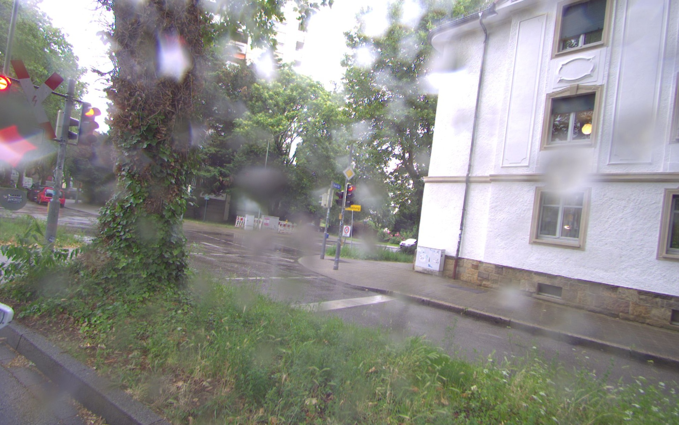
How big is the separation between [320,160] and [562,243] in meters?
30.3

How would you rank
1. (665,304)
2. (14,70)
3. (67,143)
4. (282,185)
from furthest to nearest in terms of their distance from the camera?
1. (282,185)
2. (665,304)
3. (67,143)
4. (14,70)

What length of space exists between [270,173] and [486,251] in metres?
25.9

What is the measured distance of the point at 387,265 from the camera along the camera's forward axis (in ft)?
52.5

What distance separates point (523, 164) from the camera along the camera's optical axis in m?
11.9

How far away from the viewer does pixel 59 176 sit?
22.5 ft

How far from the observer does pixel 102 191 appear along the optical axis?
1703 inches

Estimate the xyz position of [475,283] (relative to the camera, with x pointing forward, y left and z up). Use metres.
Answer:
(12.88, -4.95, -2.19)

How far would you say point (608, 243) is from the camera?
32.7 feet

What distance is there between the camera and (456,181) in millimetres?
13870

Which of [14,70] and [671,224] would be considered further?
[671,224]

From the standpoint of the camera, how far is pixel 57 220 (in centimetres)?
690

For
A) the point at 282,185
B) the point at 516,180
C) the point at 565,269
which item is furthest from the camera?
the point at 282,185

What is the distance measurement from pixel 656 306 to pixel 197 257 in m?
11.1

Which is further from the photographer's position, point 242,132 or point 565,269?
point 242,132

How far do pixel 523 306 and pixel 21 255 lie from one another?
11.8 metres

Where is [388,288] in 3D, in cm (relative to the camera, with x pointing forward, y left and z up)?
(1011, -138, -184)

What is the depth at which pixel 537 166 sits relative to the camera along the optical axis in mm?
11479

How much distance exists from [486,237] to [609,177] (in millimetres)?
4011

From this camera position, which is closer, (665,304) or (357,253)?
(665,304)

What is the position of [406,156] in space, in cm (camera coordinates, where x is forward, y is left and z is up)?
(2482, -463, 448)

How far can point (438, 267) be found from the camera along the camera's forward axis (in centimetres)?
1368

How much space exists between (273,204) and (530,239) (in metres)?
40.1
